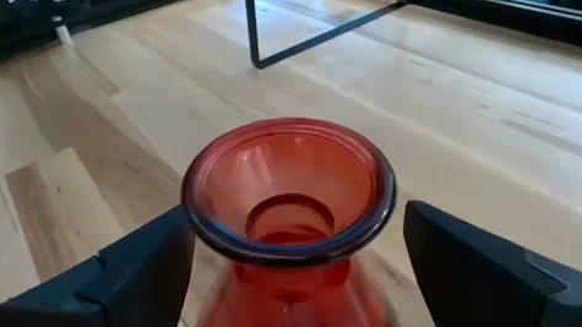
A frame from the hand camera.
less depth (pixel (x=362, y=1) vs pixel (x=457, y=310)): pixel (x=457, y=310)
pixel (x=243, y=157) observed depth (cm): 9.1
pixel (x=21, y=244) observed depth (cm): 20.1
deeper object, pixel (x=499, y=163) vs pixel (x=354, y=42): pixel (x=354, y=42)
